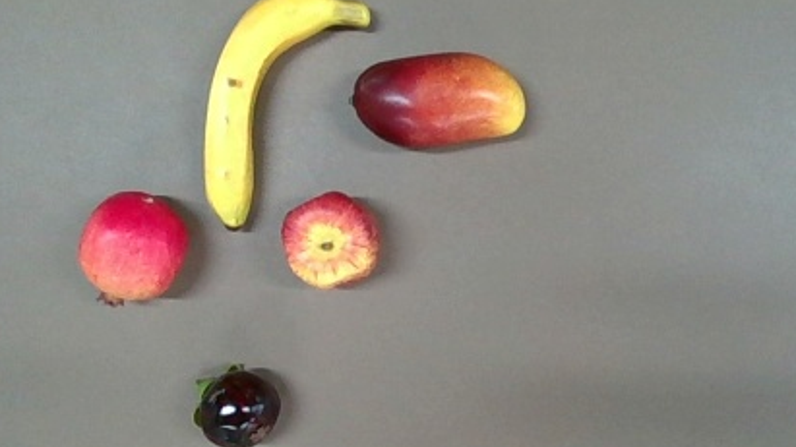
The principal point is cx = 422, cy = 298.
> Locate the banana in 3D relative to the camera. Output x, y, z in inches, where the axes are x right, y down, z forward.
-3.6, -8.0, 21.1
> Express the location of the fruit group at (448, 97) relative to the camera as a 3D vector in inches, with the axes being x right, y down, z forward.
0.7, -5.5, 20.5
